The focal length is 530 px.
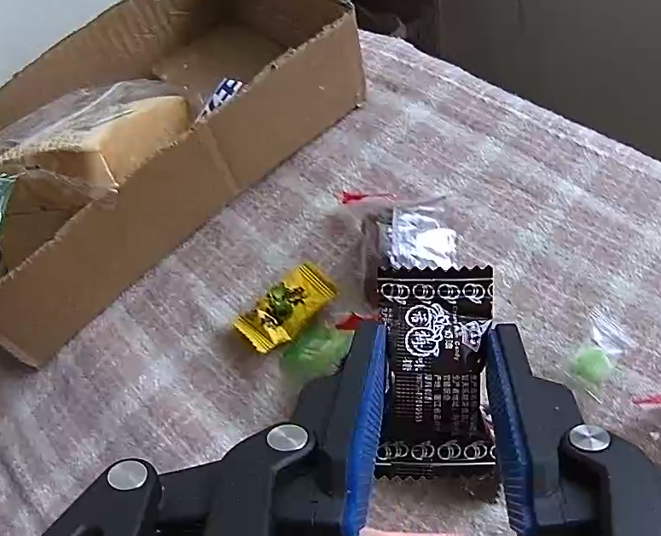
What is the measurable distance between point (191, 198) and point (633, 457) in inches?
8.84

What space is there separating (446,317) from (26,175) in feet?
0.660

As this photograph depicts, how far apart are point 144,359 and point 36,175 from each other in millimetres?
98

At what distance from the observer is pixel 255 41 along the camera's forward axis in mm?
350

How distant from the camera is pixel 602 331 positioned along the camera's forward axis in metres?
0.193

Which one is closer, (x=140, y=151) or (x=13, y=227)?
(x=140, y=151)

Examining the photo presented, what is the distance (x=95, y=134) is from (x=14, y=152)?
4.5 centimetres

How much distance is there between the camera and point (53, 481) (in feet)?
0.697

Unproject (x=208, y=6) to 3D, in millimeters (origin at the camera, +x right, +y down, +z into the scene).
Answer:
(-99, -191, 354)

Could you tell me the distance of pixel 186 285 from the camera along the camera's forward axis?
0.843 ft

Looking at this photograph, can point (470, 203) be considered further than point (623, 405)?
Yes

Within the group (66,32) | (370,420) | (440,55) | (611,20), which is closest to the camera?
(370,420)

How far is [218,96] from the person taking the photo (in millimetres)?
282

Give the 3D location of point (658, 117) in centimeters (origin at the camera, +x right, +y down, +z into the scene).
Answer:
(43.9, -19.9, 59.1)

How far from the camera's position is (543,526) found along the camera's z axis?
0.065 m

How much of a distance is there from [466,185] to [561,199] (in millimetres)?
48

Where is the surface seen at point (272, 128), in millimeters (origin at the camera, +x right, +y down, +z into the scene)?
(-31, -69, 259)

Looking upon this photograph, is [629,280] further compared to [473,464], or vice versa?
[629,280]

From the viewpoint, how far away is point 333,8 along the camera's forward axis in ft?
0.867

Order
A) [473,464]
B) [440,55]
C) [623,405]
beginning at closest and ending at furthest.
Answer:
[473,464] < [623,405] < [440,55]

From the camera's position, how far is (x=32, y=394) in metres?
0.240

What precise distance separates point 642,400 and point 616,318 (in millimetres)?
39

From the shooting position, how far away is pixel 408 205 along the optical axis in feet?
0.846
